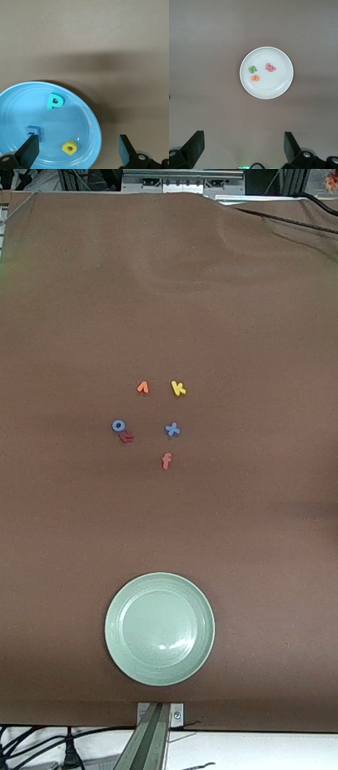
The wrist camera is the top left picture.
Compared with the jaws, the blue plate at 13,102 is off to the left.
For the fingertips to be even with the blue plate at 13,102, the arm must advance 3 in.
The TCP, moving up or down in the tool frame to center on the blue plate at 13,102, needs to go 1 in up.
